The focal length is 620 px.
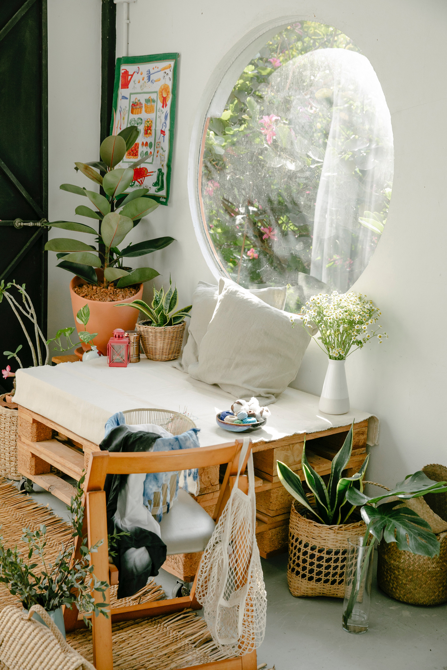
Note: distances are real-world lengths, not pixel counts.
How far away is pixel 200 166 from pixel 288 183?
0.70 meters

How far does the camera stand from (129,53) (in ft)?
13.1

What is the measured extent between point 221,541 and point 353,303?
3.96 ft

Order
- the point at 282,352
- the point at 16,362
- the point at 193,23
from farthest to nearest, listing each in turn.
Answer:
the point at 16,362, the point at 193,23, the point at 282,352

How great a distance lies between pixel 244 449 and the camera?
1784mm

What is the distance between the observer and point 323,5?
9.09ft

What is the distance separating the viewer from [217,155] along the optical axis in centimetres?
349

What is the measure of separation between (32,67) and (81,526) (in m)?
3.14

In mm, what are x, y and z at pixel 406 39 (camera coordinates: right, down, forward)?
(729, -1179, 2482)

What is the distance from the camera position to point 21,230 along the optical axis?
395cm

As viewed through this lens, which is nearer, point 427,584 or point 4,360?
point 427,584

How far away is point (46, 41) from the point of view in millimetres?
3861

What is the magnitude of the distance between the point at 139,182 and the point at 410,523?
269 centimetres

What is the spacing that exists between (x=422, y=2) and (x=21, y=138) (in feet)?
8.26

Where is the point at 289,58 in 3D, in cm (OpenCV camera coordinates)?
(32, -136, 306)

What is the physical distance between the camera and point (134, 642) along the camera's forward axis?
205 cm

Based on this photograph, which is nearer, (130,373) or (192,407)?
(192,407)

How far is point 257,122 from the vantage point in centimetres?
326

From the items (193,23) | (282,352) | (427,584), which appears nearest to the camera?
(427,584)

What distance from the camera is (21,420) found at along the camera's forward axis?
310cm

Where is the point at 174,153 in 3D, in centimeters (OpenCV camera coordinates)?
(-29, -108, 369)

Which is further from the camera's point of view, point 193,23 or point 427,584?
point 193,23

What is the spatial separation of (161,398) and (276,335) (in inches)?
23.2
